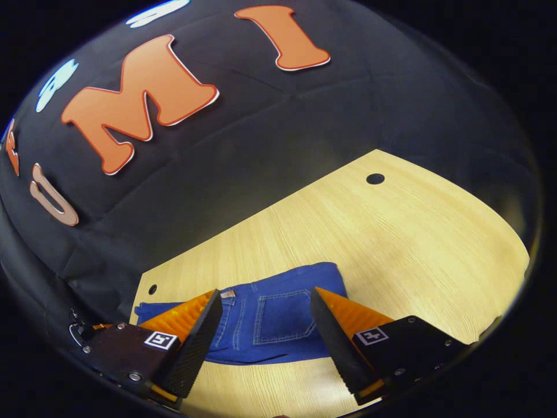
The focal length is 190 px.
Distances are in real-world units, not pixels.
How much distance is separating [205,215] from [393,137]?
0.742 meters

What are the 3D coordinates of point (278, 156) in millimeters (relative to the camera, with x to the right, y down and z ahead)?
(3, -163, 492)

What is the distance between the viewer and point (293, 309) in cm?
25.7

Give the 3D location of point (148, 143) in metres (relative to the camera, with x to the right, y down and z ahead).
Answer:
(-0.306, -0.184, 0.342)

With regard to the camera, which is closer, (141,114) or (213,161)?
(141,114)

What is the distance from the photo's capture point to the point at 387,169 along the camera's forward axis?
0.481 metres

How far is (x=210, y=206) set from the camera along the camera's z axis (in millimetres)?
527

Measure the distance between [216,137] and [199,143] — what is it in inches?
1.71

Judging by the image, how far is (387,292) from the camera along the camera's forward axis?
239 mm

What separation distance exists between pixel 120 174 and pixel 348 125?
67.5 centimetres

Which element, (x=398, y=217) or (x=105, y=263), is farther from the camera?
(x=105, y=263)

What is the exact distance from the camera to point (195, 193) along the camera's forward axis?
482mm

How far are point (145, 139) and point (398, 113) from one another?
0.808 meters

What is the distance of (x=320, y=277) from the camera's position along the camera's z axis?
0.971 ft

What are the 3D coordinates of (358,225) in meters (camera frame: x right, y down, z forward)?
(0.180, 0.041, 0.390)

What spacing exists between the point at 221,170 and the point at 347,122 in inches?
16.11

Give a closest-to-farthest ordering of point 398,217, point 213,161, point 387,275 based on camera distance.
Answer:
point 387,275
point 398,217
point 213,161

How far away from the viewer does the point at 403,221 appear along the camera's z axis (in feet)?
1.088

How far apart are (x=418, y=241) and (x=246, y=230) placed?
46.1cm

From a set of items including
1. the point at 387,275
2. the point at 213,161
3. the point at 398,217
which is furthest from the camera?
the point at 213,161

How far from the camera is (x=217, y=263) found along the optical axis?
49.2 centimetres

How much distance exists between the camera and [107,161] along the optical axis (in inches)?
12.36
